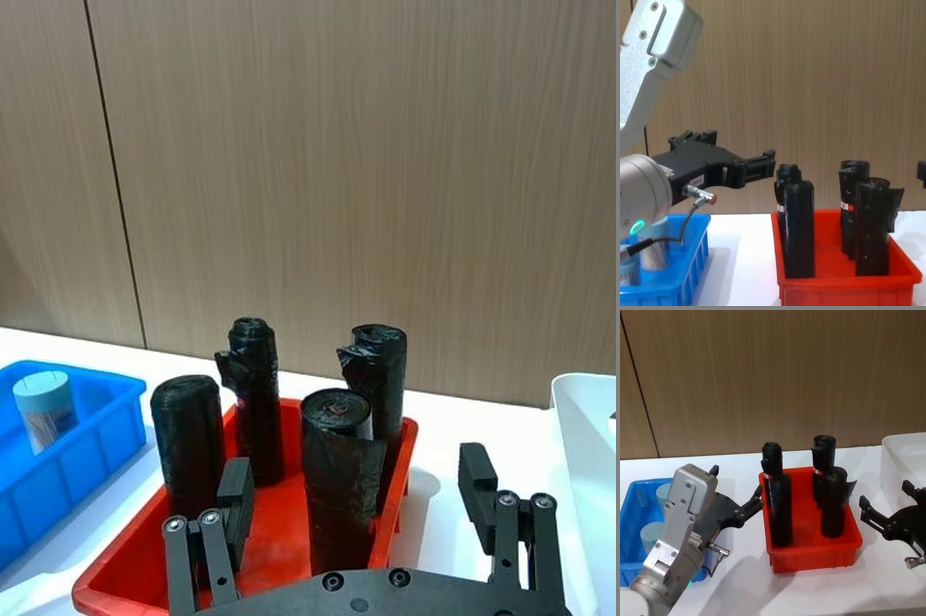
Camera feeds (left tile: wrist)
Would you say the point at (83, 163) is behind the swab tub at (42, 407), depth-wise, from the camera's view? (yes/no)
yes
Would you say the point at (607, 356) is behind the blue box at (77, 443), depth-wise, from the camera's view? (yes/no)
yes
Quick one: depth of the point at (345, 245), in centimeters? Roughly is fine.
approx. 61 centimeters
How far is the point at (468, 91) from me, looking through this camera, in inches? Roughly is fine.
approx. 20 inches
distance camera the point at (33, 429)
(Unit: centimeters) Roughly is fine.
approx. 52 centimeters
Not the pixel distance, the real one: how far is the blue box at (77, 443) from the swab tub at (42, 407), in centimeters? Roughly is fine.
approx. 7 centimeters
